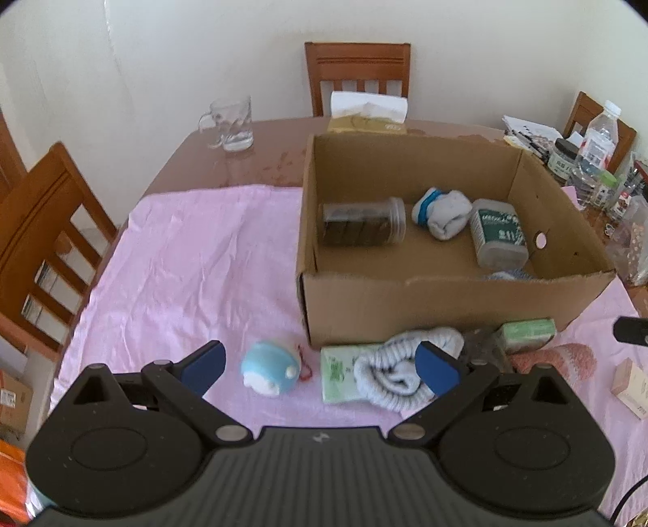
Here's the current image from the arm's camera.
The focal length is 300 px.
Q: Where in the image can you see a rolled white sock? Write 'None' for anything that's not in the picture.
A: (444, 213)
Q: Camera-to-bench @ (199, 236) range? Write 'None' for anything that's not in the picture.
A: None
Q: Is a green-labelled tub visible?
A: yes
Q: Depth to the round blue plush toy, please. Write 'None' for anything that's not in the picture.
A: 21.3 centimeters
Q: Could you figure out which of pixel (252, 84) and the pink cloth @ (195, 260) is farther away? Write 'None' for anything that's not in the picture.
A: pixel (252, 84)
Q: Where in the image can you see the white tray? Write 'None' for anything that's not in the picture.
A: None
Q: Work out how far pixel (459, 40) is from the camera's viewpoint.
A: 79.2 centimeters
